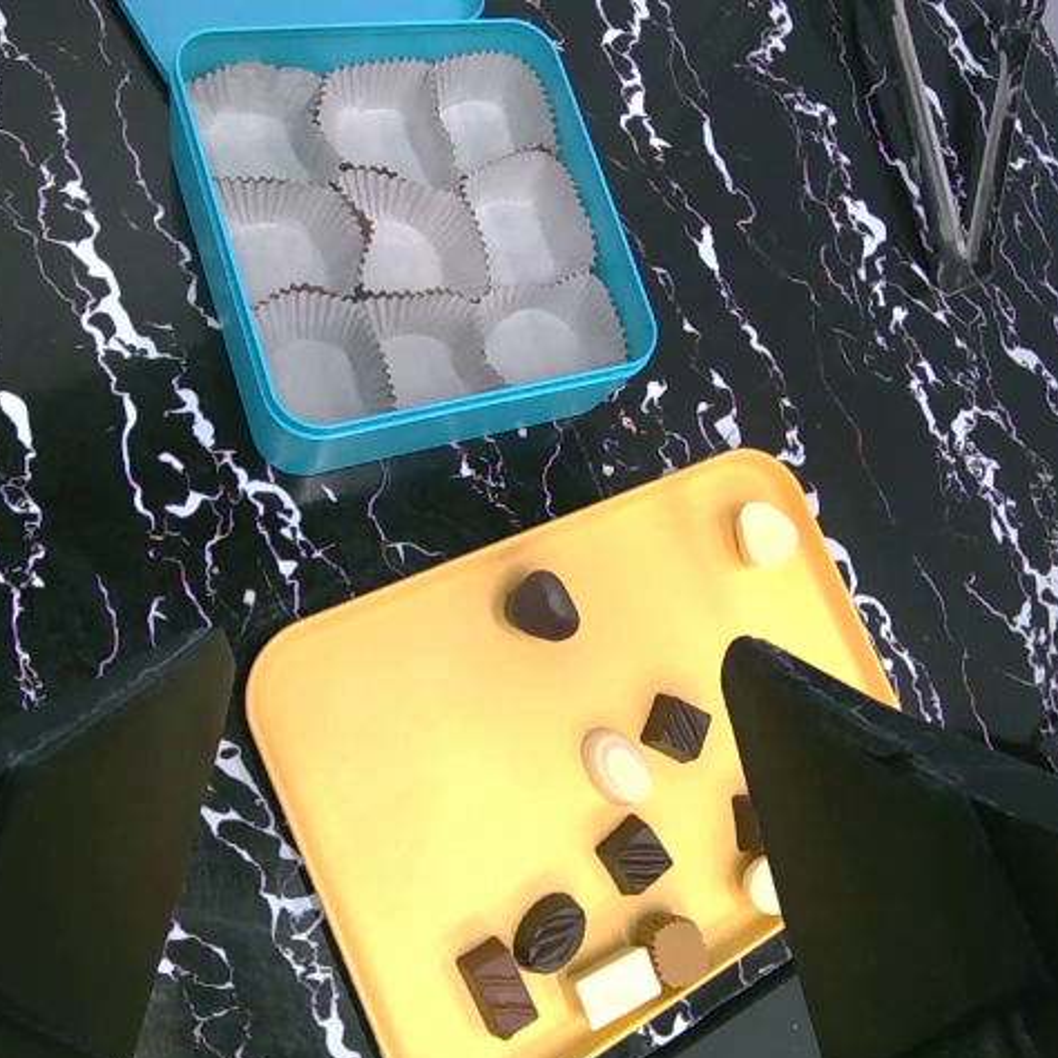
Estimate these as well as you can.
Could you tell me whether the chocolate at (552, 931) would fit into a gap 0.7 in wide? no
